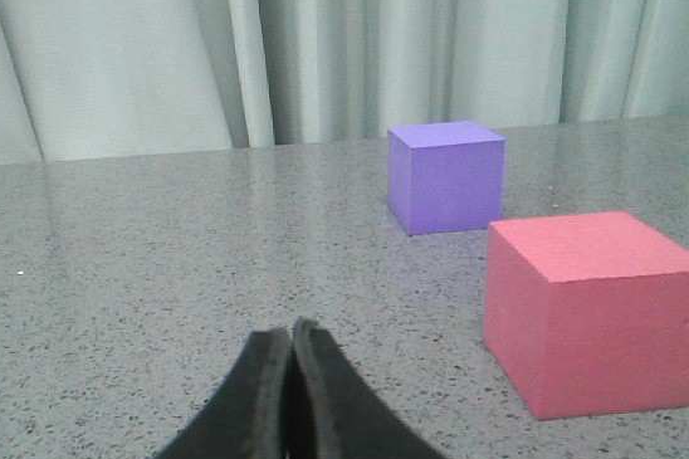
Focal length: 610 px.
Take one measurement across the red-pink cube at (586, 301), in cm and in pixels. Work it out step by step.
Physical span ≈ 8.2 cm
Edge pixels: (586, 214), (586, 415)
Span in pixels = 415 - 214 = 201 px
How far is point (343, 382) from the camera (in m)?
0.095
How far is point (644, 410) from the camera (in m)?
0.235
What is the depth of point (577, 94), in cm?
67.2
